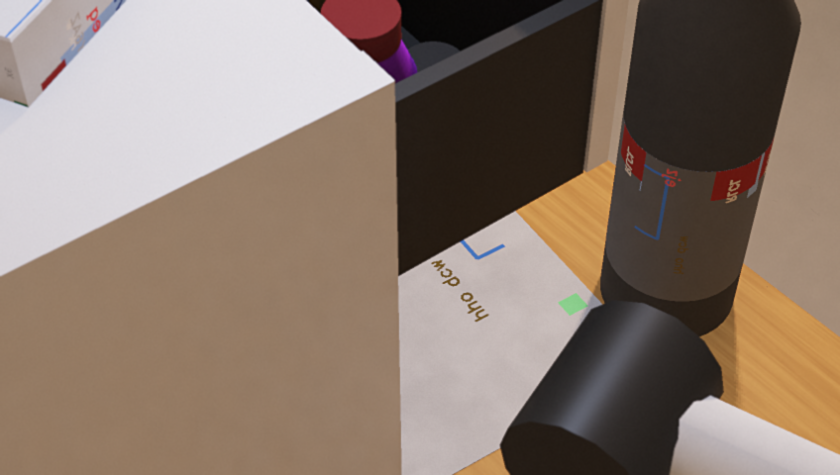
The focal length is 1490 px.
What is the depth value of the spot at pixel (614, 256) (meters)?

0.936

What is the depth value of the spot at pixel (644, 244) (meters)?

0.901

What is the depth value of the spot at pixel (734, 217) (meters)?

0.877

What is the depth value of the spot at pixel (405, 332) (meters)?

0.961

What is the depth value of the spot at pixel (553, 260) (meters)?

1.001

